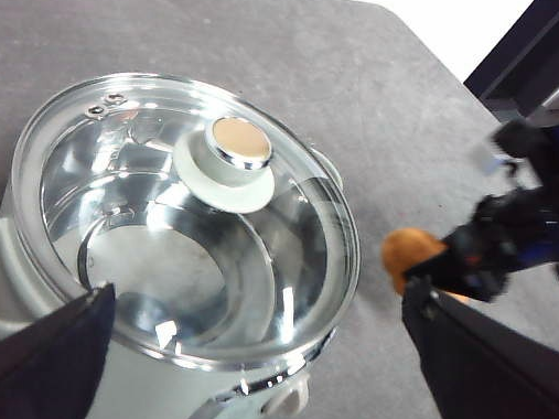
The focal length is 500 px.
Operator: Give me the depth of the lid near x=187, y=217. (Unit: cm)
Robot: 43.7 cm
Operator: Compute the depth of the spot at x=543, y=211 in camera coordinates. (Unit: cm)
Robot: 35.7 cm
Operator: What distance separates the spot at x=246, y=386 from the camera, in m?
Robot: 0.294 m
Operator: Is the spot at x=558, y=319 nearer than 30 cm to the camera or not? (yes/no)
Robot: no
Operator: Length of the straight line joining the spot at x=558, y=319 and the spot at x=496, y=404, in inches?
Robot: 26.2 in
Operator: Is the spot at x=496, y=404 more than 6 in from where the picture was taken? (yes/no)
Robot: no
